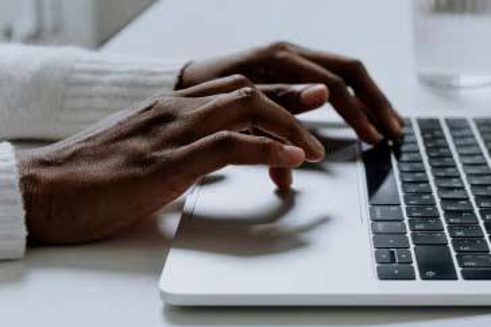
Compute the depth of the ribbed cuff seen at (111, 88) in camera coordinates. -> 30.7 inches
